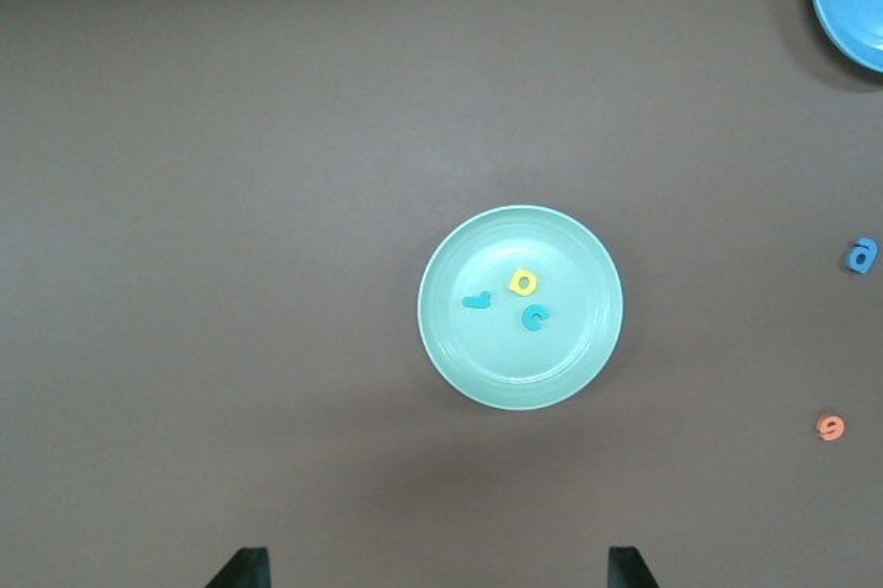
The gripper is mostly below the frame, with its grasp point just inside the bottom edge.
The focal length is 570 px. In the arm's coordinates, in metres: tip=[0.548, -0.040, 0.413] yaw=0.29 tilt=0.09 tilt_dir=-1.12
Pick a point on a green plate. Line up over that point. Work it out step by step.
Green plate: at (576, 353)
Going straight down, the gripper lands at: (460, 334)
Error right in the image ≈ 0.116 m
Error up in the image ≈ -0.022 m
Image right, in the arm's axes = (cos(yaw), sin(yaw)) = (cos(0.29), sin(0.29)) = (0.958, 0.286)
Image up, in the arm's axes = (-sin(yaw), cos(yaw)) = (-0.286, 0.958)
Move = error right × image right + error up × image up = 0.116 × (0.958, 0.286) + (-0.022) × (-0.286, 0.958) = (0.117, 0.012) m
Goal = tip + move = (0.548, -0.040) + (0.117, 0.012) = (0.665, -0.028) m
Distance to move = √(0.117² + 0.012²) = 0.118 m
Lined up before moving (within 0.02 m)? 0.118 ≥ 0.02, so no
